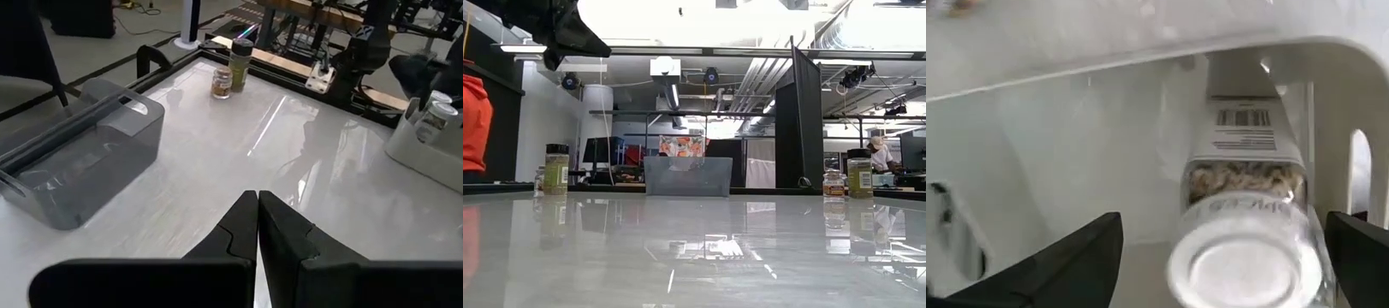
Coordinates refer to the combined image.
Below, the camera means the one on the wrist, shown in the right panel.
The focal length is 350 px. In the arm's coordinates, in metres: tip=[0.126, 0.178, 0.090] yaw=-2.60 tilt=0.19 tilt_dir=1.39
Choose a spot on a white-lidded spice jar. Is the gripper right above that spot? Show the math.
White-lidded spice jar: pixel (1245, 253)
Going straight down, the gripper lands at: (1226, 226)
Gap right in the picture: about 0.005 m
Gap up in the picture: about 0.003 m
Picture right, in the arm's axes = (cos(yaw), sin(yaw)) = (cos(-2.60), sin(-2.60)) = (-0.857, -0.516)
Picture up, in the arm's axes = (-sin(yaw), cos(yaw)) = (0.516, -0.857)
Move = gap right * picture right + gap up * picture up = 0.005 * (-0.857, -0.516) + 0.003 * (0.516, -0.857) = (-0.003, -0.005) m
Target = tip + move = (0.126, 0.178) + (-0.003, -0.005) = (0.123, 0.173) m
Distance to move = sqrt((-0.003)^2 + (-0.005)^2) = 0.006 m
Lined up (within 0.02 m)? 0.006 < 0.02, so yes
